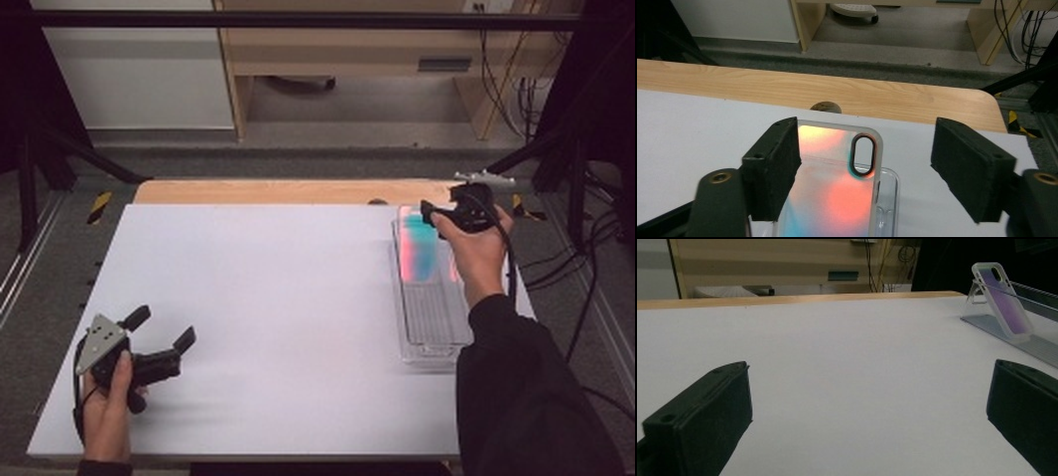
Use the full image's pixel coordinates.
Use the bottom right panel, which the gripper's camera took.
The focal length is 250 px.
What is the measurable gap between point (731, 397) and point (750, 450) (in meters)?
0.12

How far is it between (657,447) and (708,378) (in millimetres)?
25

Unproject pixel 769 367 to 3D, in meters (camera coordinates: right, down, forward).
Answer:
(-0.082, 0.010, 0.263)

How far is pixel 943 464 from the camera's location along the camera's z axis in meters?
0.19

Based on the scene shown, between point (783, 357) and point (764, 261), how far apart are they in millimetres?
1229

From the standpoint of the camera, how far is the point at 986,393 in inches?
10.81

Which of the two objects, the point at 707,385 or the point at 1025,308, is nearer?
the point at 707,385

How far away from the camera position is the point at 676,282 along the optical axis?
3.891 feet

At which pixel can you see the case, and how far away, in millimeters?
(1003, 303), 411 millimeters

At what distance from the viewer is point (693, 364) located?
25.0cm

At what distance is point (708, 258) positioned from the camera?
1.21 metres

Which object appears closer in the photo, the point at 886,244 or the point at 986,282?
the point at 986,282

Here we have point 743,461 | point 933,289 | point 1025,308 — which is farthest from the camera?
point 933,289

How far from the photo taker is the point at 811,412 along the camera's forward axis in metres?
0.22

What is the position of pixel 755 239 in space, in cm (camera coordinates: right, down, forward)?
(-46.6, -59.8, 125.9)

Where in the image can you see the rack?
(1038,350)

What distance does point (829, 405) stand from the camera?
0.741 feet

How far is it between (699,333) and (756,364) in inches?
3.91

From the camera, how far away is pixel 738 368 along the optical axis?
83 millimetres
